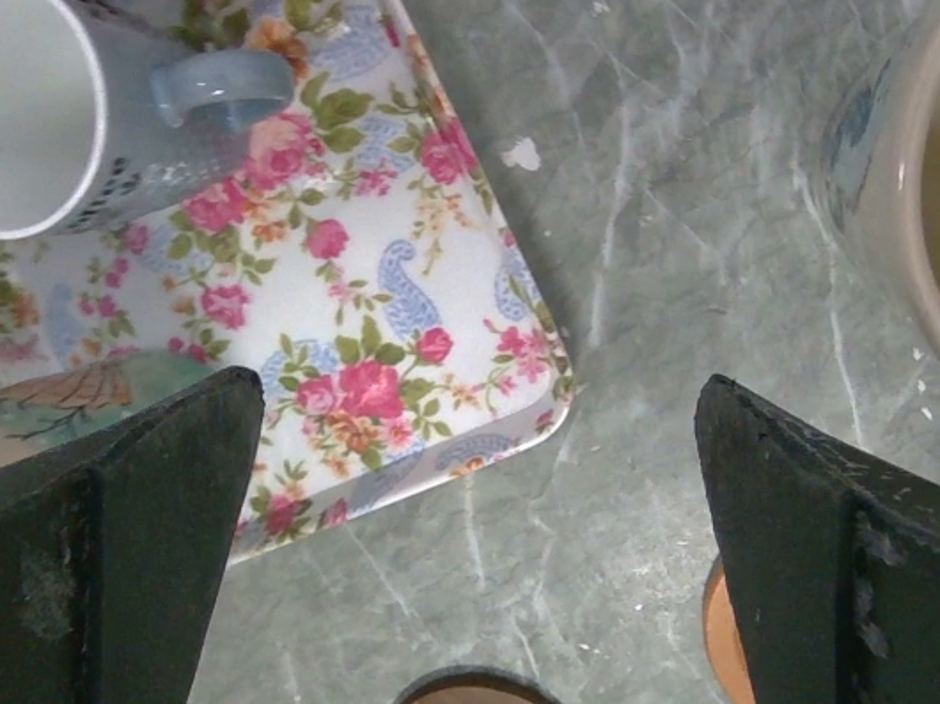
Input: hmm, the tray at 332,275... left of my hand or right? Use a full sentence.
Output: Relative to my fingers, the tray at 332,275 is on my left.
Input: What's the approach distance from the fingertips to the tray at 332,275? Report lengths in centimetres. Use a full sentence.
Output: The axial distance from the jaws to the tray at 332,275 is 9.9 centimeters.
